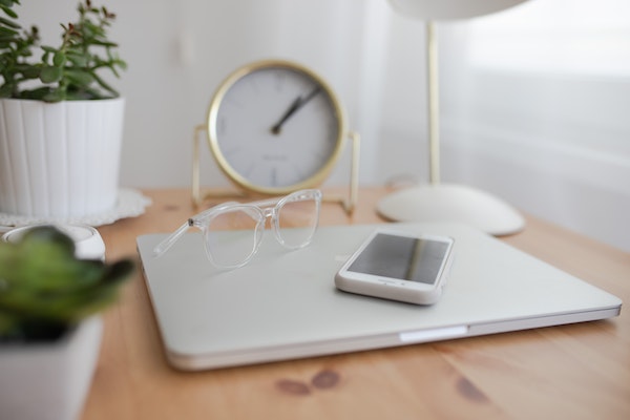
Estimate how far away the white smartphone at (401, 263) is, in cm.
56.5
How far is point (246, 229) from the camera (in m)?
0.655
